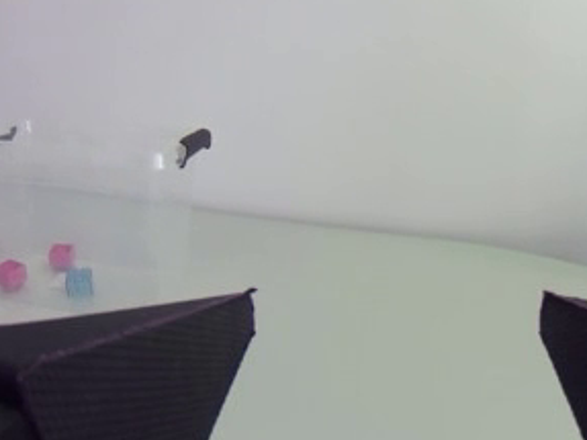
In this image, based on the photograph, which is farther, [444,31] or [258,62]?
[258,62]

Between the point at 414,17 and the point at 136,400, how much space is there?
2.469ft

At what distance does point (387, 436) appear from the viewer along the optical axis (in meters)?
0.32

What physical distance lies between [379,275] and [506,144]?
0.33m

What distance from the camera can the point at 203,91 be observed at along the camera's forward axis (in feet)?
2.61

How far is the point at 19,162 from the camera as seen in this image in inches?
15.59

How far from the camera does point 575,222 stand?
73.7 centimetres

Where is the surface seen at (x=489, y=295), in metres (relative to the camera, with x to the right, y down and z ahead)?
(0.249, 0.102, 0.558)

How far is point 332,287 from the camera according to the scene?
0.57 m

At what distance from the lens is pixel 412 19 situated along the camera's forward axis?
69.3 cm

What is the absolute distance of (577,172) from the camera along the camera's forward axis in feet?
2.33

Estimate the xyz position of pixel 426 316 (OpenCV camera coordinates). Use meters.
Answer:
(0.148, 0.112, 0.509)

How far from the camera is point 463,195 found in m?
0.76

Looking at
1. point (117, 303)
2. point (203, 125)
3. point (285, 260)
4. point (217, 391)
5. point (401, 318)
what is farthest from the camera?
point (203, 125)

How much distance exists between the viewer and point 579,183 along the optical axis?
2.345 ft

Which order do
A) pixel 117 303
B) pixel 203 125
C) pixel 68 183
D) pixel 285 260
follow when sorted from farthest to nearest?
1. pixel 203 125
2. pixel 285 260
3. pixel 117 303
4. pixel 68 183

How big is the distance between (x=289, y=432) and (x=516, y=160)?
0.62 metres

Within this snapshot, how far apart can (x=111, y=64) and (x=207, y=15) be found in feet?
0.71

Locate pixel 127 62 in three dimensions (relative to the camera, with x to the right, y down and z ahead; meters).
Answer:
(-0.325, -0.283, 0.806)

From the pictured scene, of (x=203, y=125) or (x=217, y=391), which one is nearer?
(x=217, y=391)

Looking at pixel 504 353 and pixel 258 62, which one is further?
pixel 258 62

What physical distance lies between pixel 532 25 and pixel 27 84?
3.304ft

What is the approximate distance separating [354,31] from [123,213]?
0.50 metres
